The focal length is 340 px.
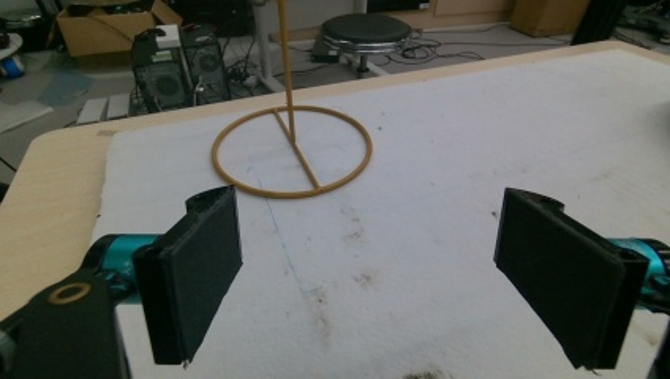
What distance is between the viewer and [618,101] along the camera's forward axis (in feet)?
1.436

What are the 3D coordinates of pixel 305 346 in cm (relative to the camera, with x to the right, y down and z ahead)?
(-1.7, 9.2, 19.9)

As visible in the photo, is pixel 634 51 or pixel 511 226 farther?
pixel 634 51

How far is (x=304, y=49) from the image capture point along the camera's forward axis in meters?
2.459

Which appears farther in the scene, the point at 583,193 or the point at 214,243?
the point at 583,193

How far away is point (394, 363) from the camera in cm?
19.3

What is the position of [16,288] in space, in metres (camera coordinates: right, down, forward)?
(-0.229, 0.071, 0.245)

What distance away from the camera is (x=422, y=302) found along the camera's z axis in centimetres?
22.1

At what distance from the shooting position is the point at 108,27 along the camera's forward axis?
202.9cm

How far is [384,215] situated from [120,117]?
1484mm

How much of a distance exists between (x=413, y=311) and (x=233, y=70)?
6.726ft

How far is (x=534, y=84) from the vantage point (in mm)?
476

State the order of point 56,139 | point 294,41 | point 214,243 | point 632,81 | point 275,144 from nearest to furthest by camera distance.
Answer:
point 214,243, point 275,144, point 56,139, point 632,81, point 294,41

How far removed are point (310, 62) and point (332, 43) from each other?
3.994 ft

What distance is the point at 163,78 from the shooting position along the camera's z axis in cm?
132.9

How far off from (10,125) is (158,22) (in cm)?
99.8

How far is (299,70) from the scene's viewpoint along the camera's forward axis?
7.165 feet
